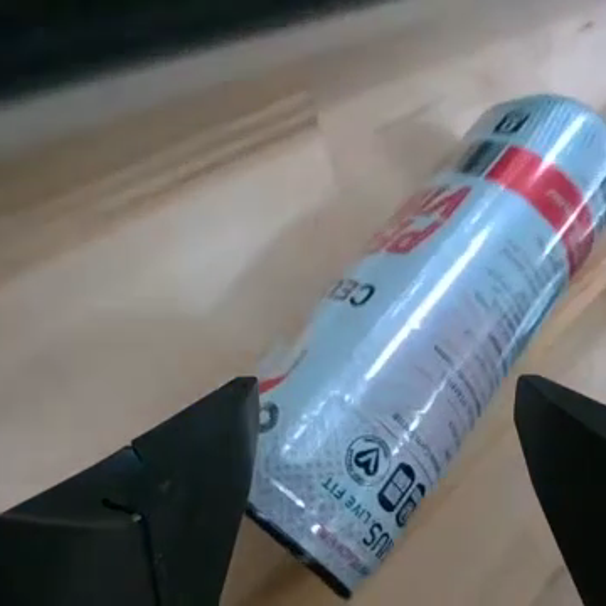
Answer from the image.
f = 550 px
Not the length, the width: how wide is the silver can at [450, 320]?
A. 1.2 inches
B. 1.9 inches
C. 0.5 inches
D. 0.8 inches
B
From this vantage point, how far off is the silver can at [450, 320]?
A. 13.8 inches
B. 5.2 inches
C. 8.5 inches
B
